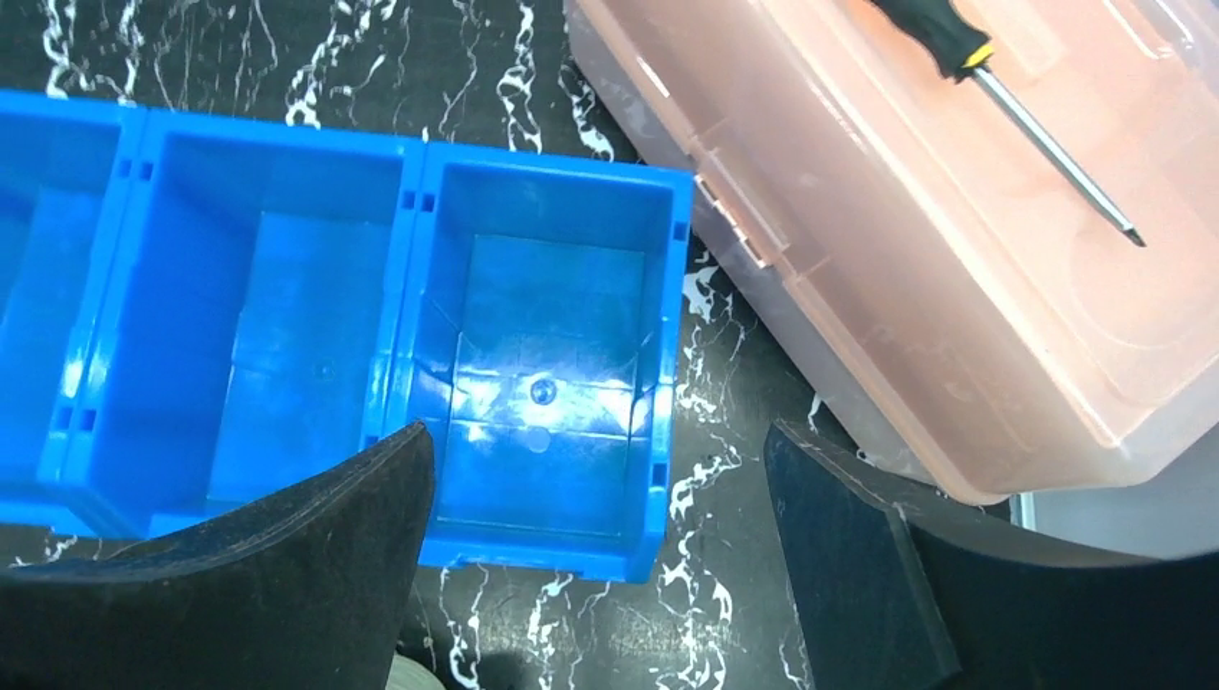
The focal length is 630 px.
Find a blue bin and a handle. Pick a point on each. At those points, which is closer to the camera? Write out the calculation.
Blue bin: at (535, 365), depth ~ 44.3 cm
Handle: at (942, 36), depth ~ 25.8 cm
Depths: 25.8 < 44.3
Closer: handle
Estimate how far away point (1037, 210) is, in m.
0.257
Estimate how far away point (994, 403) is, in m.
0.279
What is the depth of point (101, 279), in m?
0.322
